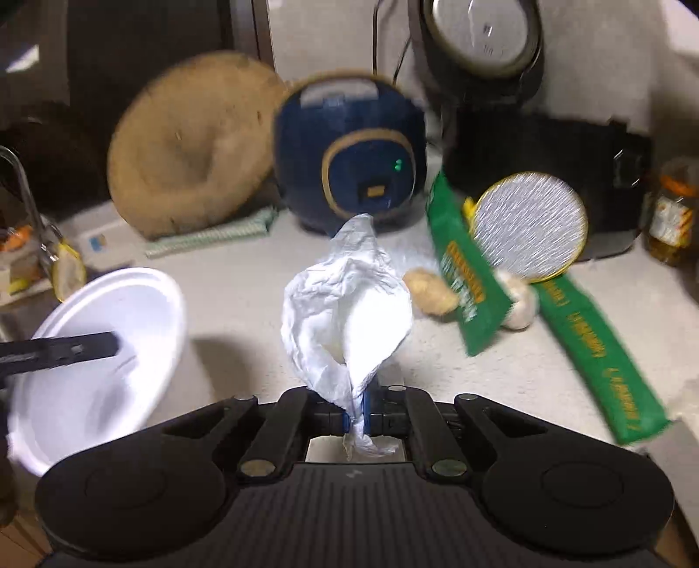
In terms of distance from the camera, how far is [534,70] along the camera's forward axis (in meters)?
0.415

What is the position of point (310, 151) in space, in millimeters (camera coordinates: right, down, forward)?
(-47, -165, 346)

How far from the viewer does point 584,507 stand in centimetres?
3.6

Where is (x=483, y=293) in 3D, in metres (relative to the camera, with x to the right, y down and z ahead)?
(0.093, -0.001, 0.218)

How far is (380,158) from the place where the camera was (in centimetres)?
34.1

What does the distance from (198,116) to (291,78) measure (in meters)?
0.175

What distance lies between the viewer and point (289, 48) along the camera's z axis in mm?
444

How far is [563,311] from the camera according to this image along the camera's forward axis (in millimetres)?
210

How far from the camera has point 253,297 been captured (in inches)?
12.82

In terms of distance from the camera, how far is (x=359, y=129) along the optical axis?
1.069 feet

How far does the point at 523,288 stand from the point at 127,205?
2.082ft

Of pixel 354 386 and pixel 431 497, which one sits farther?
pixel 354 386

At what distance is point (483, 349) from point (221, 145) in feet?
1.588

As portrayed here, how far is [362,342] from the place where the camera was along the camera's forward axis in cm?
9.8

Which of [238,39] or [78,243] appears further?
[78,243]

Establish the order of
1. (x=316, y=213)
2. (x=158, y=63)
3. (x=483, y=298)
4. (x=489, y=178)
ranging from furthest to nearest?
(x=158, y=63) → (x=316, y=213) → (x=489, y=178) → (x=483, y=298)

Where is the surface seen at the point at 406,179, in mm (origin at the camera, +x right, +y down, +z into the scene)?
(65, -138, 366)

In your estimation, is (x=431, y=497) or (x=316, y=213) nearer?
(x=431, y=497)

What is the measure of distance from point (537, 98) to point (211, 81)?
0.592 meters

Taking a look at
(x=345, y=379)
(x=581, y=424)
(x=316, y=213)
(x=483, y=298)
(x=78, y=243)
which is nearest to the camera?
(x=345, y=379)

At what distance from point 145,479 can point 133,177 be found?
0.618m

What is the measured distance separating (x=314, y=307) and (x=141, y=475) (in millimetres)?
66

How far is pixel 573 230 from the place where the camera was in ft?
0.732
